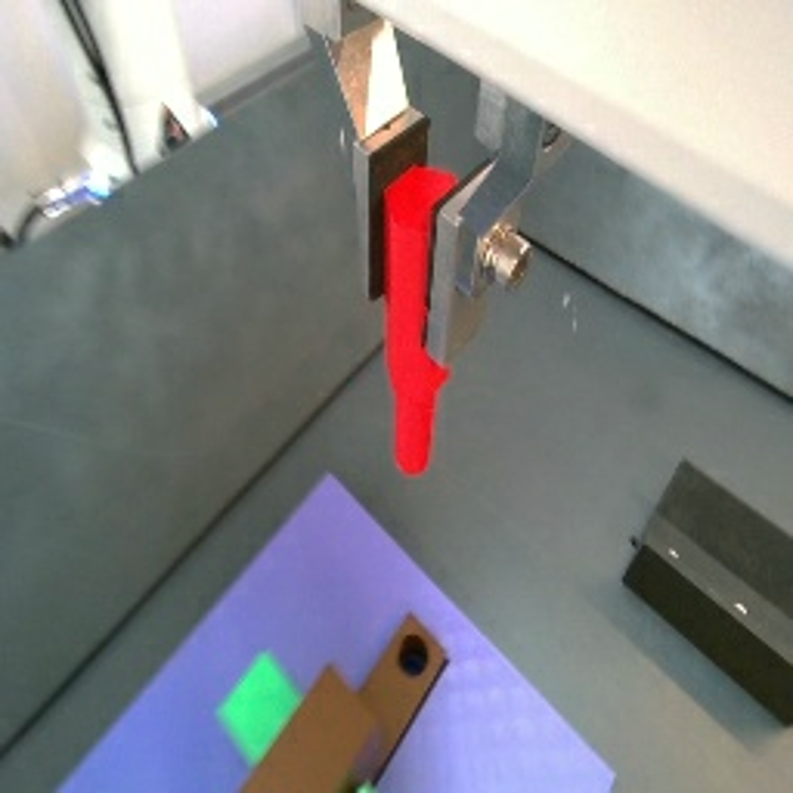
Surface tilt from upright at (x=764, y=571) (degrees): 40
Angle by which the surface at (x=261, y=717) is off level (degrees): 1
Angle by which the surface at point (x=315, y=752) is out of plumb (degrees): 88
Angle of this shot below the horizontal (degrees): 49
